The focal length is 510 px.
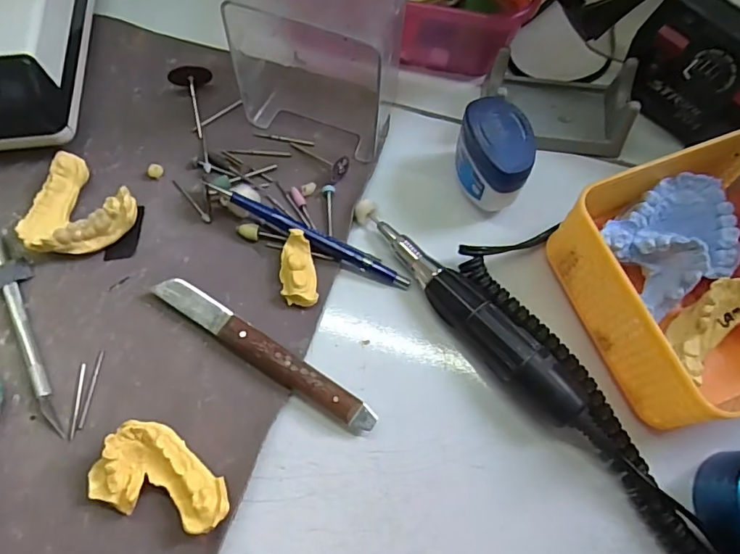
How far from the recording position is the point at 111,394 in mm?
290

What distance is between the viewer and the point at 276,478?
0.276 m

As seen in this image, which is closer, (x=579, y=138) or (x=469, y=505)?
(x=469, y=505)

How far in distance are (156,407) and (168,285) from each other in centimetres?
7.2

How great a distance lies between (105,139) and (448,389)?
0.944 ft

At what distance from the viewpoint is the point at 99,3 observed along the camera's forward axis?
15.32 inches

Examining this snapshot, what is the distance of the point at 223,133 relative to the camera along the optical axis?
0.355 meters

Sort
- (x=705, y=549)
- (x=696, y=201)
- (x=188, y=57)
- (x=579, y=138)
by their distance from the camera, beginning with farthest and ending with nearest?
(x=188, y=57), (x=579, y=138), (x=696, y=201), (x=705, y=549)

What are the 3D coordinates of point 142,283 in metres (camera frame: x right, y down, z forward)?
(-0.141, 0.004, 0.314)

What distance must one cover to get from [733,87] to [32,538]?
46.4 cm

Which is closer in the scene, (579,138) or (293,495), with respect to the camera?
(293,495)

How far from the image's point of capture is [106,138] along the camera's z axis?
0.354 meters

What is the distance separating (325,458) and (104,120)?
11.05 inches

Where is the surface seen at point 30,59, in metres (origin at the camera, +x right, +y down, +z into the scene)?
(-0.200, -0.128, 0.298)

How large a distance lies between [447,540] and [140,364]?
197 millimetres

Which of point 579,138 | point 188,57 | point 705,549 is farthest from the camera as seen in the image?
point 188,57

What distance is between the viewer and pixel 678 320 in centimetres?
28.6

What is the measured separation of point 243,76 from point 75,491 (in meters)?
0.261

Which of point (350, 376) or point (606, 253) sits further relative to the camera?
point (350, 376)

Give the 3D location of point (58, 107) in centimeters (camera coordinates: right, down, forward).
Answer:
(-19.7, -10.7, 32.0)

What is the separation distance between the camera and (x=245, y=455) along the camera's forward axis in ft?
0.897

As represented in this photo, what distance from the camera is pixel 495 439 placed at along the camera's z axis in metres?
0.279

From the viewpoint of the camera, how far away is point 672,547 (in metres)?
0.256
